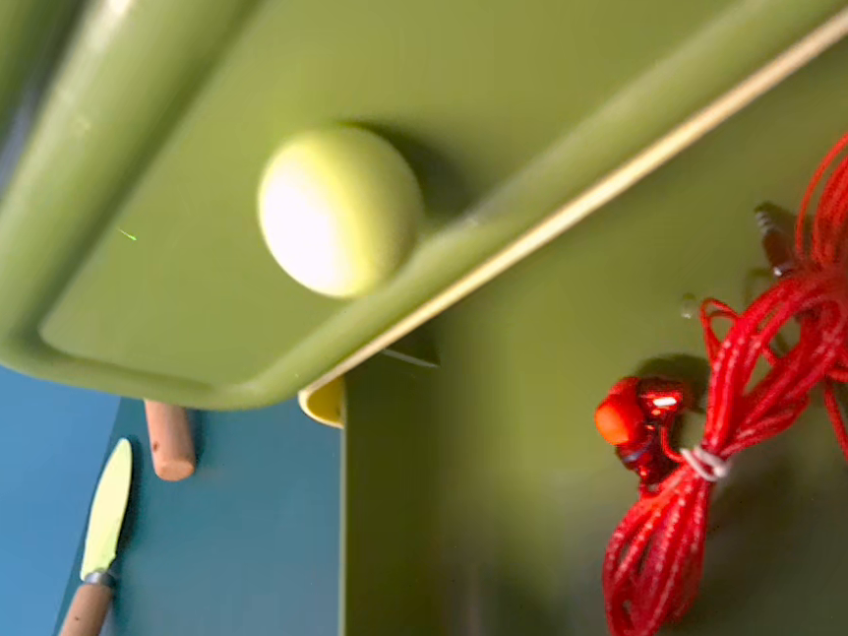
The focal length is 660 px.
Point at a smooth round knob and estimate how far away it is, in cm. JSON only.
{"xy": [338, 194], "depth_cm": 9.1}
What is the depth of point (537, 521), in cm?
19.7
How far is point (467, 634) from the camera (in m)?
0.190
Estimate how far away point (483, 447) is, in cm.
20.8
